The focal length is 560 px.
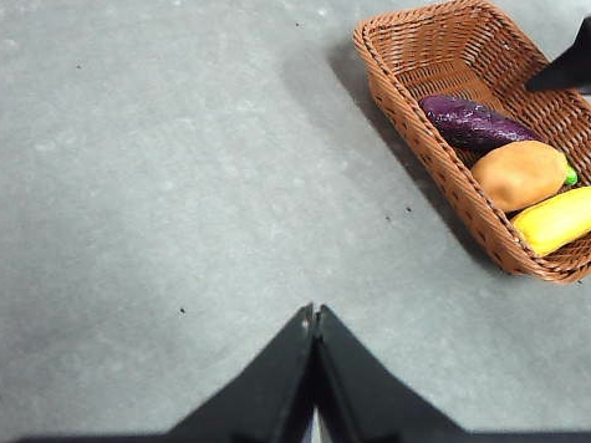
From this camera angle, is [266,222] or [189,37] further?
[189,37]

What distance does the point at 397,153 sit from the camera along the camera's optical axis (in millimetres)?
523

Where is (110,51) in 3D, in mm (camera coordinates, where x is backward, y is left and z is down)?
(-511, 166, -152)

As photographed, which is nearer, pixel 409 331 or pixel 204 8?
pixel 409 331

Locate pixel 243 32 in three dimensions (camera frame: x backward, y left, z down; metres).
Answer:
(-0.566, 0.052, -0.189)

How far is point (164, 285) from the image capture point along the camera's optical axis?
1.323 ft

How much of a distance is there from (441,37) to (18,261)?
44.8cm

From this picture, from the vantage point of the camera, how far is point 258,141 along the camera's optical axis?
0.494 meters

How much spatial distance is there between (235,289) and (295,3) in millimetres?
351

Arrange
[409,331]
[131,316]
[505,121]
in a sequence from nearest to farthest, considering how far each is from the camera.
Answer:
[131,316], [409,331], [505,121]

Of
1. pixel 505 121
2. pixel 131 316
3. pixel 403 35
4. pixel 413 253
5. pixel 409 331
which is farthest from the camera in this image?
pixel 403 35

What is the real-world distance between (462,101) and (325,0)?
21.1 cm

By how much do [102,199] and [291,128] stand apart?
176mm

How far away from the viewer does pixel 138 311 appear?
389 millimetres

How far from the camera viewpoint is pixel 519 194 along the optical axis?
0.463m

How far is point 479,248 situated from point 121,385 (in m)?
0.306

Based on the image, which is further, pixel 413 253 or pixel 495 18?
pixel 495 18

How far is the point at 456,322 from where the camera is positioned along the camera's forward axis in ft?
1.451

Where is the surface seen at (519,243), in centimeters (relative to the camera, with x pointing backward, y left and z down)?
(-41.4, -16.6, 1.6)

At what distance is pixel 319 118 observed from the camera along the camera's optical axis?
1.721 feet

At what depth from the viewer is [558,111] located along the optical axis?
537 mm

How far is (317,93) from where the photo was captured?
1.779 ft
